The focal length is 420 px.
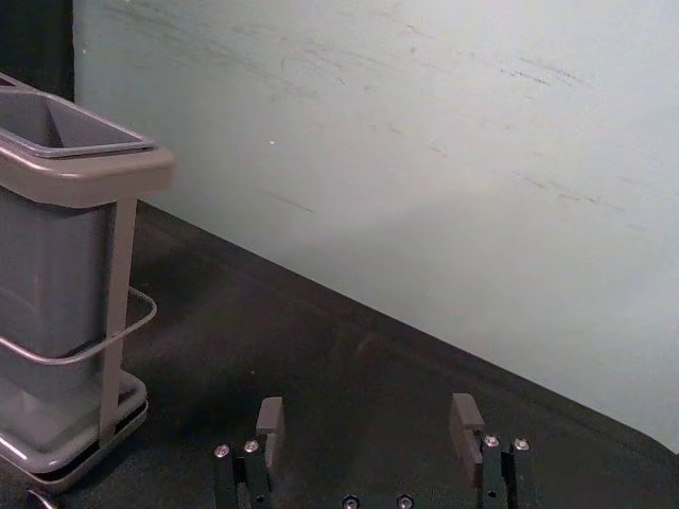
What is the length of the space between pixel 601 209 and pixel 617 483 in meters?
0.364

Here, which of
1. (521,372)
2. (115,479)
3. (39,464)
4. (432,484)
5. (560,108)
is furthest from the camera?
(521,372)

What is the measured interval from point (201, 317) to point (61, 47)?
0.602m

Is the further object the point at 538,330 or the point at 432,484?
the point at 538,330

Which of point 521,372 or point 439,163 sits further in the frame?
point 521,372

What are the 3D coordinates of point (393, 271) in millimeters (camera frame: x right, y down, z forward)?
(97, 30, 746)

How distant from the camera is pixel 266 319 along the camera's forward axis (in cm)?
55.7

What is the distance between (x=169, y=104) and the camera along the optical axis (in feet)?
2.518

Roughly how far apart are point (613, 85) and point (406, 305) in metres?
0.453

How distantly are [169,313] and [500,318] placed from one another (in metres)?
0.526

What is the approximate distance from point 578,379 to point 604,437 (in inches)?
6.65

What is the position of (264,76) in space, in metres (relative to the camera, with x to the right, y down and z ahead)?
(-0.123, -0.298, 0.695)

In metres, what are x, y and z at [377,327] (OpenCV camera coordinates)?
(0.056, 0.104, 0.607)

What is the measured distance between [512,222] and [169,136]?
0.636 metres

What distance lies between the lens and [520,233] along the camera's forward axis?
656 mm

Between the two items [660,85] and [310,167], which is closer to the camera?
[660,85]

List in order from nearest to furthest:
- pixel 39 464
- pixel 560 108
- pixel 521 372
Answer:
pixel 39 464 < pixel 560 108 < pixel 521 372

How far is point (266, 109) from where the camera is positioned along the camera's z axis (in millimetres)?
713

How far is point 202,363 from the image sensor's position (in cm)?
48.4

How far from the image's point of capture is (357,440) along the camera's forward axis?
18.15 inches

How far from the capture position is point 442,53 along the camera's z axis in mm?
602

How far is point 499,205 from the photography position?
25.65 inches

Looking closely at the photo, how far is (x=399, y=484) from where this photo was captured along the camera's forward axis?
43.7 centimetres
